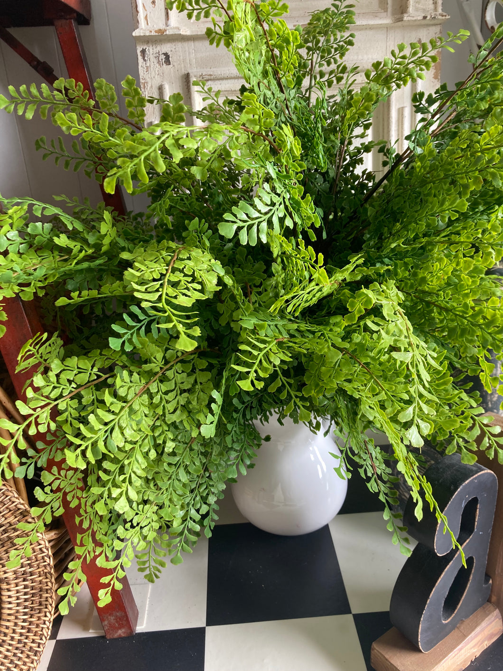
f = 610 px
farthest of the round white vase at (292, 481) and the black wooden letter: the round white vase
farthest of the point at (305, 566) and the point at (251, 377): the point at (305, 566)
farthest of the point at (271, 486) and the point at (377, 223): the point at (271, 486)
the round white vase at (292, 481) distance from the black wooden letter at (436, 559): 202mm
